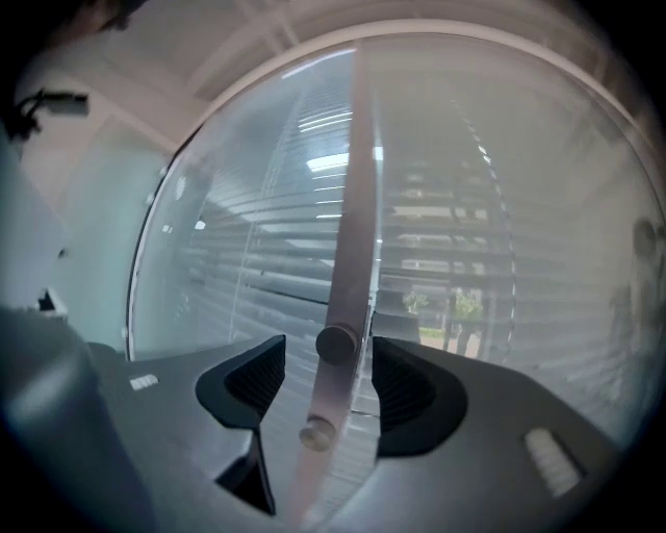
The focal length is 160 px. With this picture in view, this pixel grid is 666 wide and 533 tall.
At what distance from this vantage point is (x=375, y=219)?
5.06 inches

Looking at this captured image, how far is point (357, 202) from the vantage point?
0.138m

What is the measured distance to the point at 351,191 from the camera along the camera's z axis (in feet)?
0.467

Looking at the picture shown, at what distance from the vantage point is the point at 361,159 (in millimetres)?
153

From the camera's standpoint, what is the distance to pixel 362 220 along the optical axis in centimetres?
13.3

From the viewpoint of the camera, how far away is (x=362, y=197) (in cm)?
13.7

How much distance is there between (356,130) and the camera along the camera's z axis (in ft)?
0.538

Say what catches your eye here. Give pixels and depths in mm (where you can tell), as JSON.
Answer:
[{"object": "small round knob", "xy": [337, 344]}, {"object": "pale upright frame post", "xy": [355, 198], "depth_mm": 139}]
